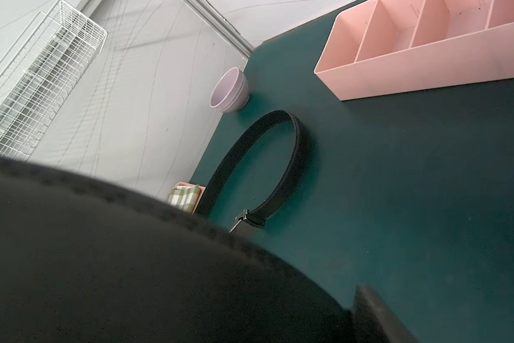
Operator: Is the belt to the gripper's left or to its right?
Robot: left
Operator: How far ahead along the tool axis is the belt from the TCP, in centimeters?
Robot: about 28.5 centimetres
